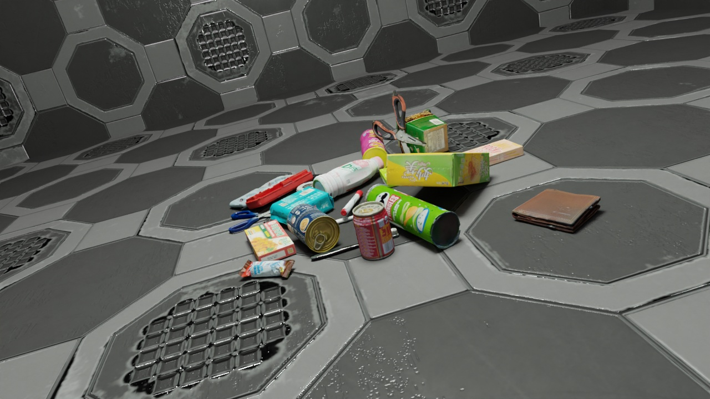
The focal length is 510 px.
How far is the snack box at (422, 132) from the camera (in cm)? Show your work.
Edges: (400, 144), (448, 144)
Actual size across the view ≈ 13.3 cm
Size in the image = 448 - 400 = 48 px
Depth = focal length · actual size / size in the image = 510 · 13.3 / 48 = 141.3 cm
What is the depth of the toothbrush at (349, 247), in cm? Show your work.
Edges: (310, 257), (398, 232)
Actual size across the view ≈ 18.1 cm
Size in the image = √((398 - 310)² + (257 - 232)²) = 91 px
Depth = focal length · actual size / size in the image = 510 · 18.1 / 91 = 101.4 cm
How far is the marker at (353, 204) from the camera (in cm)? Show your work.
Edges: (362, 191), (342, 215)
Actual size across the view ≈ 7.4 cm
Size in the image = √((362 - 342)² + (215 - 191)²) = 31 px
Depth = focal length · actual size / size in the image = 510 · 7.4 / 31 = 121.7 cm
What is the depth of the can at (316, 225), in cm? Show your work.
Edges: (293, 207), (335, 245)
Actual size across the view ≈ 11.6 cm
Size in the image = √((335 - 293)² + (245 - 207)²) = 57 px
Depth = focal length · actual size / size in the image = 510 · 11.6 / 57 = 103.8 cm
